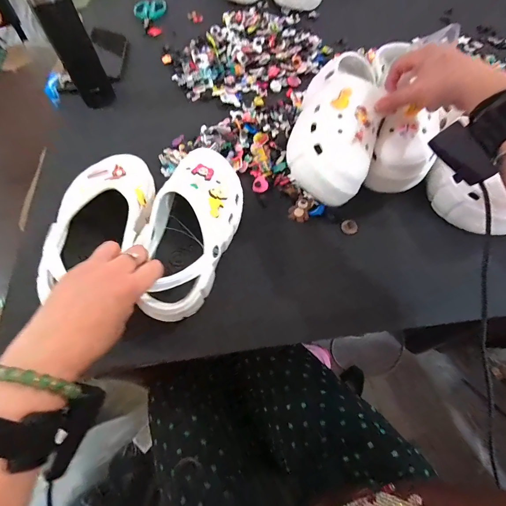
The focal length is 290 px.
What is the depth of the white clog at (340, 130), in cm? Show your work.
Edges: (364, 57), (313, 198)
Actual size ≈ 21.9 cm
Size in pixels = sqrt((364 - 313)^2 + (198 - 57)^2) = 150 px
Depth = focal length * actual size / size in pixels = 290 * 21.9 / 150 = 42.3 cm
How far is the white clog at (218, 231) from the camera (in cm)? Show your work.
Edges: (219, 153), (149, 317)
Actual size ≈ 23.4 cm
Size in pixels = sqrt((219 - 149)^2 + (317 - 153)^2) = 178 px
Depth = focal length * actual size / size in pixels = 290 * 23.4 / 178 = 38.1 cm
